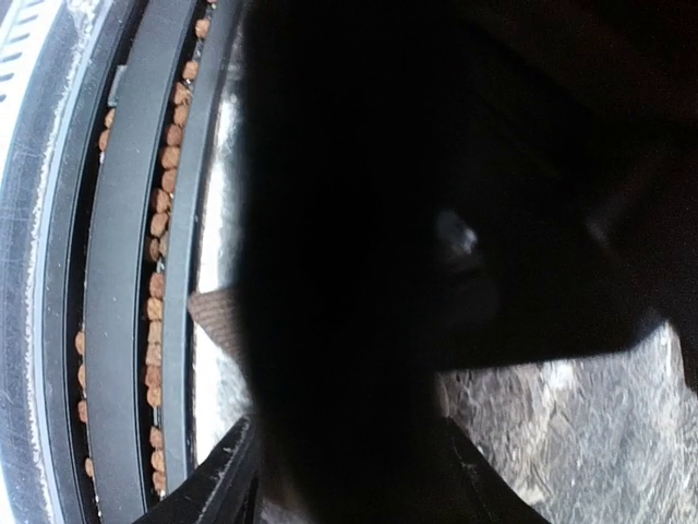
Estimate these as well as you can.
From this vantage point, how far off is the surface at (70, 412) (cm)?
It's 9.8 cm away.

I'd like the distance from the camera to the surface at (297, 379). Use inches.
Its depth is about 4.2 in.

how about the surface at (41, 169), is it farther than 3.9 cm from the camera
Yes.

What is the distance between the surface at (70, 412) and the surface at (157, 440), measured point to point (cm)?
Estimated: 3.4 cm.

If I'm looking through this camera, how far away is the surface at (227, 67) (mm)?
98 mm from the camera.

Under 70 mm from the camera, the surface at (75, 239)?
No.

